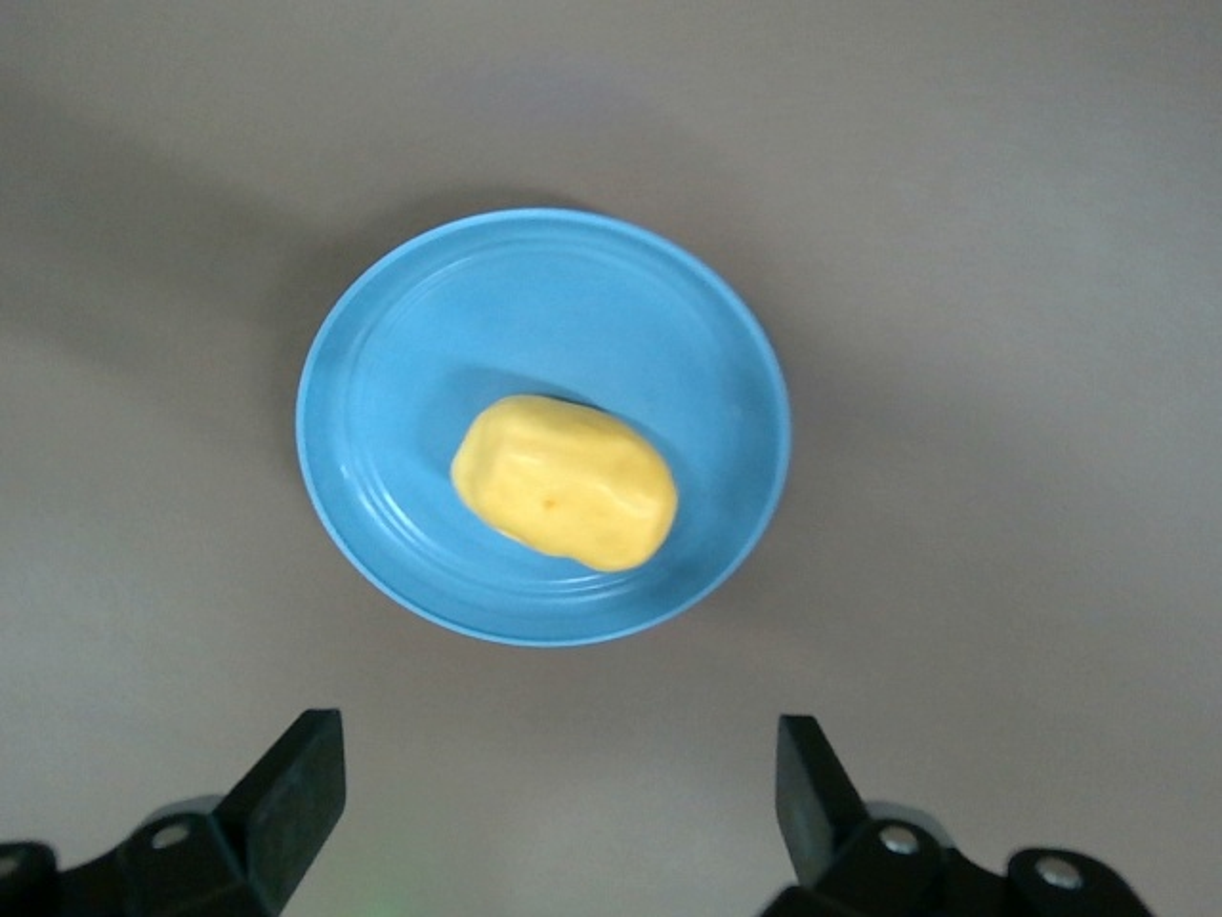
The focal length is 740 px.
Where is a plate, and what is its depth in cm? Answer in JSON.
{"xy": [562, 304], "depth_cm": 28.7}
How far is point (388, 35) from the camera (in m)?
0.249
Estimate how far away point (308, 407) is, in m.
0.284
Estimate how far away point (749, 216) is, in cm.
28.3
